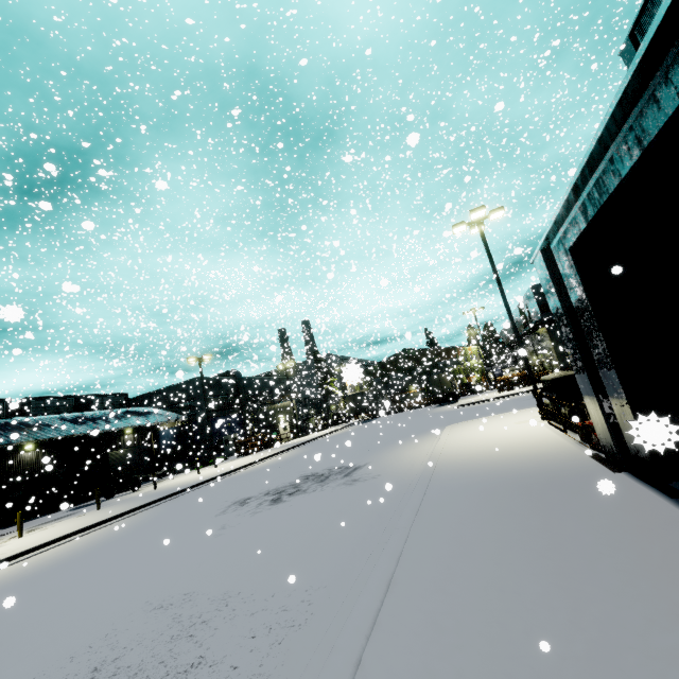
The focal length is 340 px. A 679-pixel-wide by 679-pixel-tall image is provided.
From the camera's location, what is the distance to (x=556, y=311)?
26.0ft

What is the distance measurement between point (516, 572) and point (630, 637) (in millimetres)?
1374

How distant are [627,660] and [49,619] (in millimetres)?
9657

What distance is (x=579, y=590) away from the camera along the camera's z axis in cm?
362

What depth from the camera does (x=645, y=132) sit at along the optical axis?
3678mm

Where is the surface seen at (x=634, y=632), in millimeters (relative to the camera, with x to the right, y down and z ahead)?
(2551, 2533, 2932)

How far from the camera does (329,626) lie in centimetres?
433

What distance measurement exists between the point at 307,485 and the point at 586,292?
39.1ft

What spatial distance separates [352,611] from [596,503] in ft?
14.3

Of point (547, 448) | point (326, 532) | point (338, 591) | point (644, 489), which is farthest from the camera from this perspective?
point (547, 448)

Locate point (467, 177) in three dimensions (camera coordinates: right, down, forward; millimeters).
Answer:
(3557, -4501, 9445)

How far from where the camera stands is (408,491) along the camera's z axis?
939cm

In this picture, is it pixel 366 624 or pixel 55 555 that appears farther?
pixel 55 555

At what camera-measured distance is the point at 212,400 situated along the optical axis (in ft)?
140

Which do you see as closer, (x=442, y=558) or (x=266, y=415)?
(x=442, y=558)

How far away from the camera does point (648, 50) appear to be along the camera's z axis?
3.01 m

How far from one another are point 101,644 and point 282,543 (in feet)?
11.6

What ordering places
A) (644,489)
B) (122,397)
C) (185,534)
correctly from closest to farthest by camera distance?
(644,489) → (185,534) → (122,397)

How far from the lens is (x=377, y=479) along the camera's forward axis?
12.2 meters

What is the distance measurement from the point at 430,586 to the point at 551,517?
8.24ft

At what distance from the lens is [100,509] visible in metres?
19.9

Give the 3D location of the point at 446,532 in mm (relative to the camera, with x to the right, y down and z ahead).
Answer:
(1833, 3310, 5836)

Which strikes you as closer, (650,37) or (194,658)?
(650,37)
